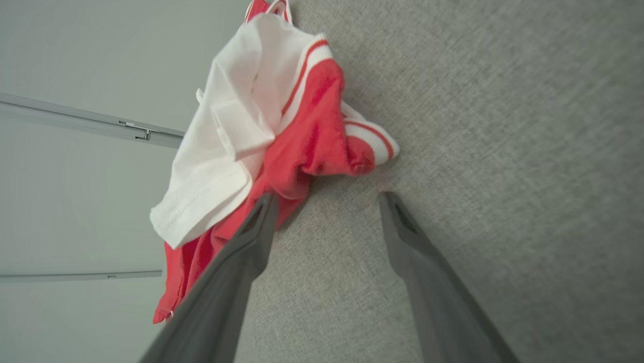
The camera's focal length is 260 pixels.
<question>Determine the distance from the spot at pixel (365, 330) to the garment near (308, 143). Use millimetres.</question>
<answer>78 millimeters.</answer>
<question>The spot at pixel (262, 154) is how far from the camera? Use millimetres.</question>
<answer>117 millimeters.</answer>
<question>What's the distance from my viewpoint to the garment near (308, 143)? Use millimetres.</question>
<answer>87 millimeters.</answer>
